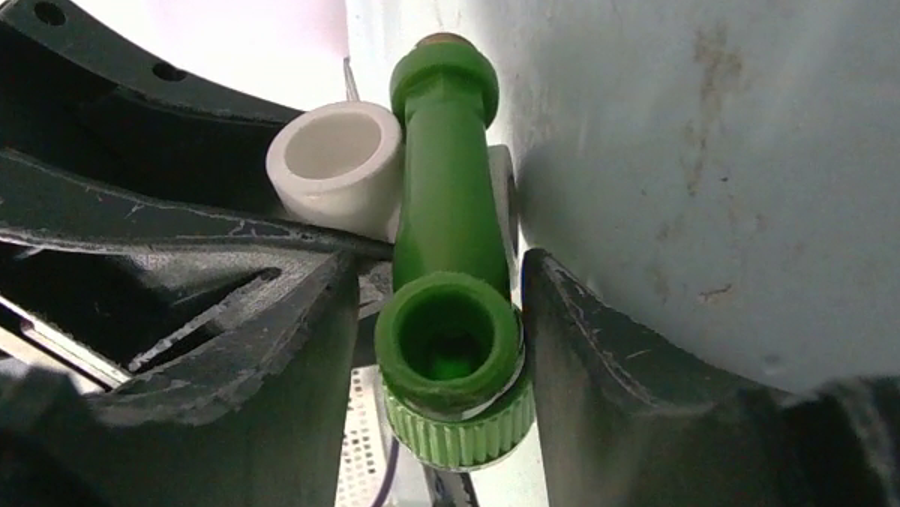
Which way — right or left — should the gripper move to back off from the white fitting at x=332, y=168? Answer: right
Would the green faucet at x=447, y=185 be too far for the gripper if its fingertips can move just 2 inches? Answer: no
